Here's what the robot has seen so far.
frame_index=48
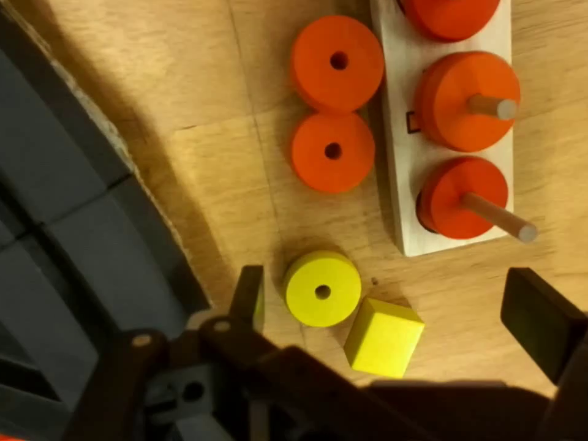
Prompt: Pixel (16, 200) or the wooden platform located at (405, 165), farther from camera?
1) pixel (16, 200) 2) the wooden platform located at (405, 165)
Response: 2)

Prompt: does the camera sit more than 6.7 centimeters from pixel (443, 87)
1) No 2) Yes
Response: 2)

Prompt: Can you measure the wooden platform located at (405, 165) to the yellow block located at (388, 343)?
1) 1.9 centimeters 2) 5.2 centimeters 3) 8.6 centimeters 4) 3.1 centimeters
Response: 3)

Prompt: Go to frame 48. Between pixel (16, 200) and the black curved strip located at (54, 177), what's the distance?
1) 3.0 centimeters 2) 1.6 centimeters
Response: 2)

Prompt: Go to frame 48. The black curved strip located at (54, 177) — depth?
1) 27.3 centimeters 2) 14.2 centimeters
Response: 2)

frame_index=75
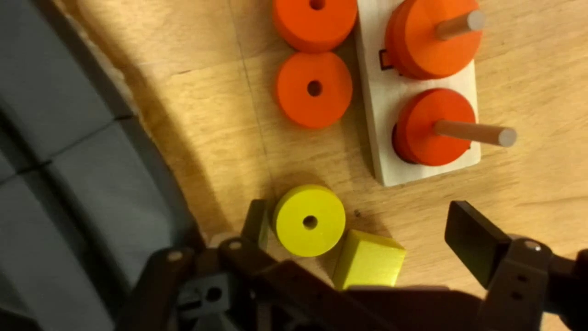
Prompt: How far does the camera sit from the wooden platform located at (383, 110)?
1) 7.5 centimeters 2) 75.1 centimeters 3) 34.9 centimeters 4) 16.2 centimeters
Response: 4)

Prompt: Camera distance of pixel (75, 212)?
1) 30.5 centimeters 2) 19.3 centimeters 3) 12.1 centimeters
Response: 3)

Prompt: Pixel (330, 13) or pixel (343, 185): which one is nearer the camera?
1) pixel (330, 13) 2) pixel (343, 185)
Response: 1)

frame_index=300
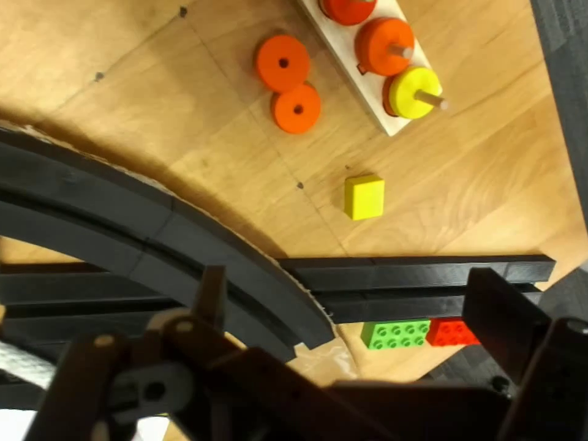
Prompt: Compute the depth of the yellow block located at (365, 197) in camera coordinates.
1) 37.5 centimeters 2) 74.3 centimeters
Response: 1)

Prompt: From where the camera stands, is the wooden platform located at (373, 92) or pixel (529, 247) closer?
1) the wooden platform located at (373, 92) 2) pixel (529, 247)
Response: 1)

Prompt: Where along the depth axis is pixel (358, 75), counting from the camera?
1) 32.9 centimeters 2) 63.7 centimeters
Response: 1)

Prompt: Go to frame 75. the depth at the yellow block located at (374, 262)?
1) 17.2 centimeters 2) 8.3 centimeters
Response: 1)

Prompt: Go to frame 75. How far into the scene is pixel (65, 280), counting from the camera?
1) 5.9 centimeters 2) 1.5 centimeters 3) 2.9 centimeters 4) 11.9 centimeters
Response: 4)

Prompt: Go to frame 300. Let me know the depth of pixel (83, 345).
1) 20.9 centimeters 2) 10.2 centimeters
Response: 2)

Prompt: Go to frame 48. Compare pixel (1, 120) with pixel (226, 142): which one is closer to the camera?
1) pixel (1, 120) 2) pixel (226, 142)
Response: 1)

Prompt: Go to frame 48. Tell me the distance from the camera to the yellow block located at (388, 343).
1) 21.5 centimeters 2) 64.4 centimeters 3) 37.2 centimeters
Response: 1)

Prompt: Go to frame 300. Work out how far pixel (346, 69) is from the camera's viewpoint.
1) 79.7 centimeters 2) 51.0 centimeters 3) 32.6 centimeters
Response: 3)

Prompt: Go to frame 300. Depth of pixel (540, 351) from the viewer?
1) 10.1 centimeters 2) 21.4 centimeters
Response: 1)

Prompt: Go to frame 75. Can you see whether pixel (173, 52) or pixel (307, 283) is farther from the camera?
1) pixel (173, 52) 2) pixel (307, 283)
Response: 1)

